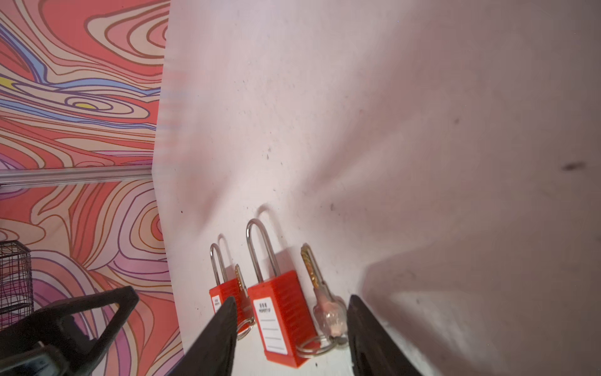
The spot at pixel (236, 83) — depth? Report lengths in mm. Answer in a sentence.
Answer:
The spot at pixel (236, 83) appears at a camera distance of 175 mm.
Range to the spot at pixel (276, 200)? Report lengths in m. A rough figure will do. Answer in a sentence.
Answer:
The spot at pixel (276, 200) has a depth from the camera of 0.15 m.
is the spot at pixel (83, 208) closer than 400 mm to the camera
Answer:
no
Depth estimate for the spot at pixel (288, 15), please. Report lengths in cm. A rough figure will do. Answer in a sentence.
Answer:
The estimated depth of the spot at pixel (288, 15) from the camera is 12 cm.
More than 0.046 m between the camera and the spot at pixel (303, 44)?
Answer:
yes
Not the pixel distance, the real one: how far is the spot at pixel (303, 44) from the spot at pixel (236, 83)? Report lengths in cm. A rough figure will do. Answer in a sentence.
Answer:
The segment joining the spot at pixel (303, 44) and the spot at pixel (236, 83) has a length of 8 cm.
